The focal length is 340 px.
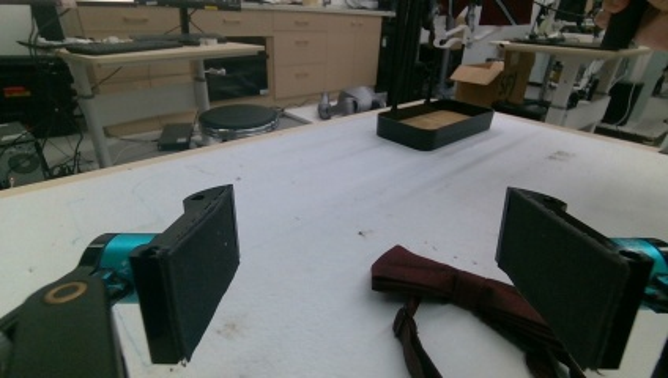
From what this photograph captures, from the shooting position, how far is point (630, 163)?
453mm

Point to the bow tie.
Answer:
(463, 296)

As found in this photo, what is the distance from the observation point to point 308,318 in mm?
201

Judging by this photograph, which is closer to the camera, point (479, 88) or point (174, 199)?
point (174, 199)

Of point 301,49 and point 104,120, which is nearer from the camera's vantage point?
point 104,120

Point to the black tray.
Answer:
(435, 126)

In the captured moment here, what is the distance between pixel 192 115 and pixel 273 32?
91.6 centimetres

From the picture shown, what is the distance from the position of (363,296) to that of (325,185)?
0.161 meters

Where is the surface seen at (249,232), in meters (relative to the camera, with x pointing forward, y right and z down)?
(0.277, -0.068, 0.035)

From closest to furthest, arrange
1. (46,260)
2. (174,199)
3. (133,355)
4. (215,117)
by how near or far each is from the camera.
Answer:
(133,355)
(46,260)
(174,199)
(215,117)

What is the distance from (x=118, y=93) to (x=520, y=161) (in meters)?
1.803

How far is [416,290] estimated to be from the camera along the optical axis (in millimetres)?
203

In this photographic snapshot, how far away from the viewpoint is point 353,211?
31.1cm

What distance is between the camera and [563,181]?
15.30 inches

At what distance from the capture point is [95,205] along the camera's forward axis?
0.302 m

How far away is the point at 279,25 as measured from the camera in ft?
8.746

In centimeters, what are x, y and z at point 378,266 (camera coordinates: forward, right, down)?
(21.7, 2.8, 5.0)

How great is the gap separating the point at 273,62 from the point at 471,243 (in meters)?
2.764

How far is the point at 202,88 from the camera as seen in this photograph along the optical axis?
1910mm
